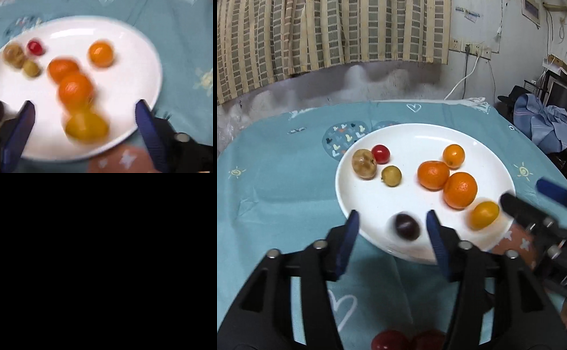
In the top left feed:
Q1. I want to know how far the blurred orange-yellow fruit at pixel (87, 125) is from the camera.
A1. 16.4cm

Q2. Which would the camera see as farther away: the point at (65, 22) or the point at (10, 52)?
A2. the point at (65, 22)

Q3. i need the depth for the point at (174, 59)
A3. 25.6cm

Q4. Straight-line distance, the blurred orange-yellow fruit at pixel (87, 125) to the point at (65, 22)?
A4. 21.6cm

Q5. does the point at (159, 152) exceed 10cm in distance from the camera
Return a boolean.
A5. false

